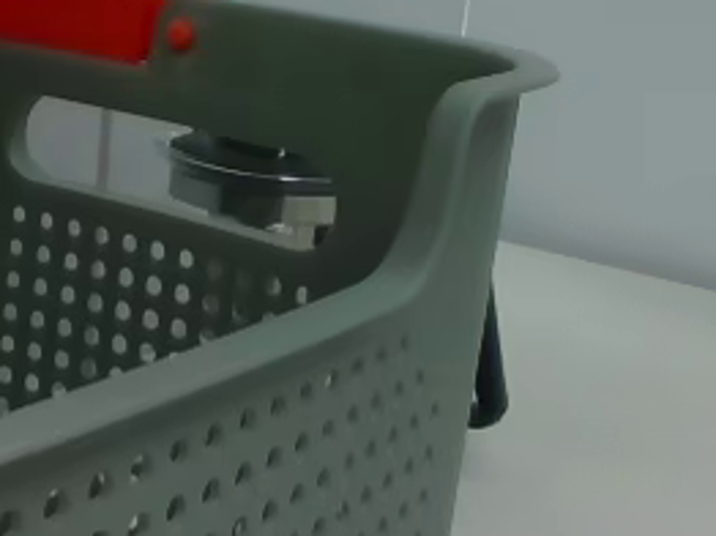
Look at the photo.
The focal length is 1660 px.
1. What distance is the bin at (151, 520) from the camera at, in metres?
~0.271 m.
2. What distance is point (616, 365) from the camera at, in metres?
~0.799 m.
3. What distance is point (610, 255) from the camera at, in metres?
~0.977 m.
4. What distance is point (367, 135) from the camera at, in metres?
~0.418 m.
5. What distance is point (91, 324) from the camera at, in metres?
~0.480 m.
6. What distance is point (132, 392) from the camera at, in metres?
~0.251 m.
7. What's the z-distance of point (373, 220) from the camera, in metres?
~0.424 m.
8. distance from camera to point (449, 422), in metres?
~0.380 m.
